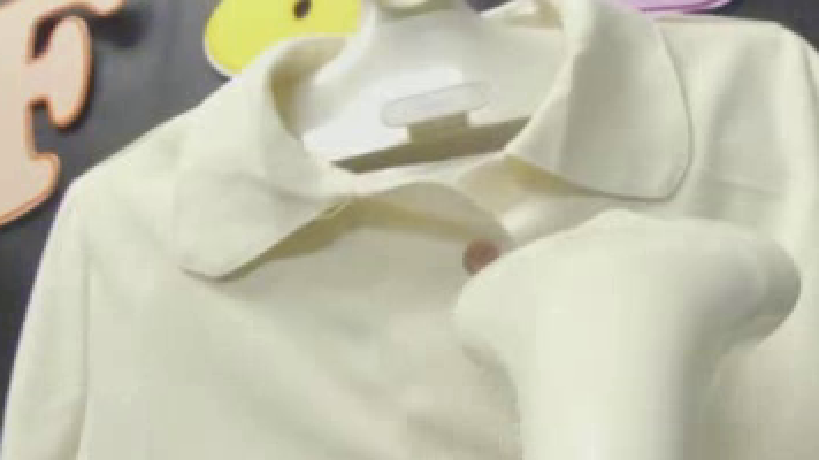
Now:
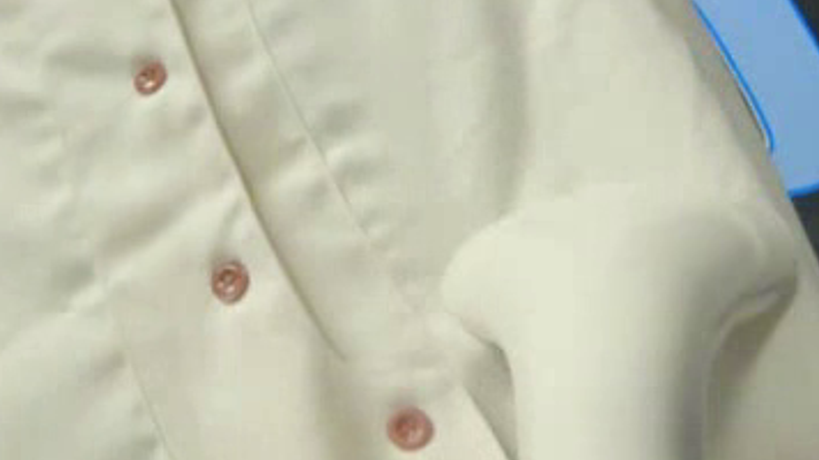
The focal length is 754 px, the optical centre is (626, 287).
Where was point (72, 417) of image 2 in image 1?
out of view
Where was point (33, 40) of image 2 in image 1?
[385, 381]
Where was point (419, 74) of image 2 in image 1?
out of view
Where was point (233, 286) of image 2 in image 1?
out of view
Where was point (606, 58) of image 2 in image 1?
out of view
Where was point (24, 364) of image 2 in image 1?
out of view
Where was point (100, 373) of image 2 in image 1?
out of view
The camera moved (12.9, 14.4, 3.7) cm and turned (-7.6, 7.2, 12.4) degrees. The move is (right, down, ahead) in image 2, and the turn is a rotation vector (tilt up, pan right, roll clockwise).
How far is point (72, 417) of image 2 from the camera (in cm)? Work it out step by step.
Match in image 1: out of view, so can't triangulate
Depth ≈ 20.0 cm
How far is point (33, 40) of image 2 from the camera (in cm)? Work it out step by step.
Match in image 1: (385, 381)
Lens distortion: too large to triangulate
Depth ≈ 22.2 cm
